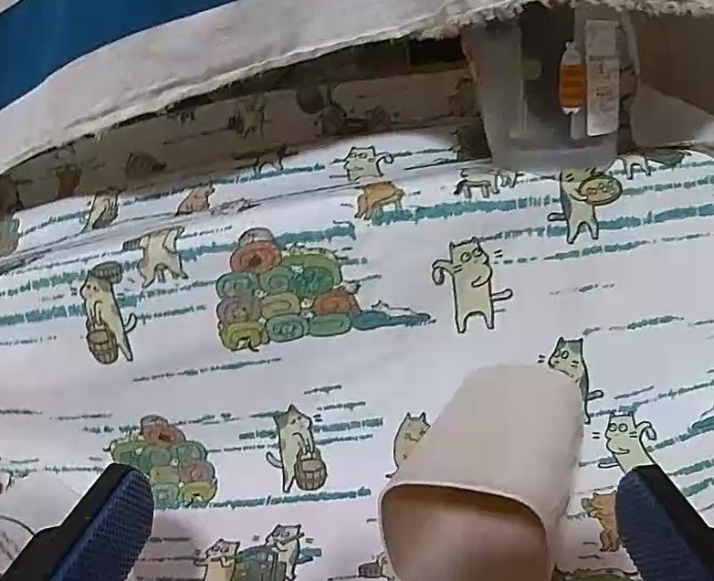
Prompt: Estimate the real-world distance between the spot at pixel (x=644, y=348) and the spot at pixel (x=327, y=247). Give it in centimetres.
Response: 19.2 centimetres

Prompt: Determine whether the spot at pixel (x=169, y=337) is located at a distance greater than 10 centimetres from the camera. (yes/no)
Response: yes

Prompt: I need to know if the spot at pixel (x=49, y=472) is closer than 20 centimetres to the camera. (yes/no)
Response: no

